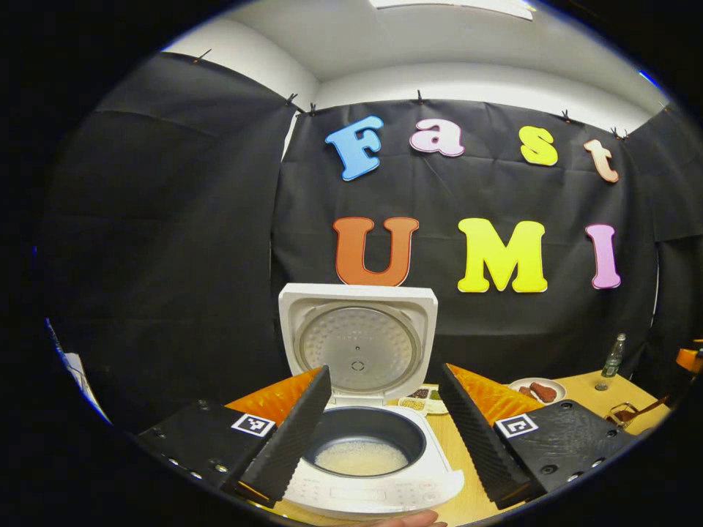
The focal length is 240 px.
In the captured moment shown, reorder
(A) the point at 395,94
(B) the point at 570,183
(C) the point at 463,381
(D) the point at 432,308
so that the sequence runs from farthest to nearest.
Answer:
(A) the point at 395,94
(B) the point at 570,183
(D) the point at 432,308
(C) the point at 463,381

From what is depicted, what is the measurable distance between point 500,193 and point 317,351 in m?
0.806

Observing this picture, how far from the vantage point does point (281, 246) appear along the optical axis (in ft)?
2.879

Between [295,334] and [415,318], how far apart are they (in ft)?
0.591

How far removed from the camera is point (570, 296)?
534 mm

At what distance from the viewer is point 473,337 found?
666mm

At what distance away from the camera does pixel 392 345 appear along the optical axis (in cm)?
32.6

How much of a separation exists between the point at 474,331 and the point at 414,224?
1.531ft

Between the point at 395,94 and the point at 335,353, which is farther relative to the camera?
the point at 395,94

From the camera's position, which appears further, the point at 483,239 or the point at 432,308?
the point at 483,239

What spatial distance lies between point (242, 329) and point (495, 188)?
1.076 metres

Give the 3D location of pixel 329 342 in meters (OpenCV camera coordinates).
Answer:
(-0.037, 0.134, 0.335)

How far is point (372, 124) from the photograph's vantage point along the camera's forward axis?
0.857 m

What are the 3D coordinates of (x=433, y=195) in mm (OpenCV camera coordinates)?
(286, -278, 763)

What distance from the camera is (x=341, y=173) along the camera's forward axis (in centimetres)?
88.0

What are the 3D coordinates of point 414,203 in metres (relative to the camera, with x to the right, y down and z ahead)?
(0.217, -0.243, 0.784)

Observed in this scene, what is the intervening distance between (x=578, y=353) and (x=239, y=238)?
1331 mm

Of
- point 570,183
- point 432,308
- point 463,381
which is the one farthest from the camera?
point 570,183

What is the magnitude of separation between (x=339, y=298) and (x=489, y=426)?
26.0cm

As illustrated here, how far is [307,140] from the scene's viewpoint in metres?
0.927

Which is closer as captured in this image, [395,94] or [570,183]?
[570,183]

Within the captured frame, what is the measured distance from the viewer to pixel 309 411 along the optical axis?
98 mm

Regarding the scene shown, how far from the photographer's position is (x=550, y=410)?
0.157 ft
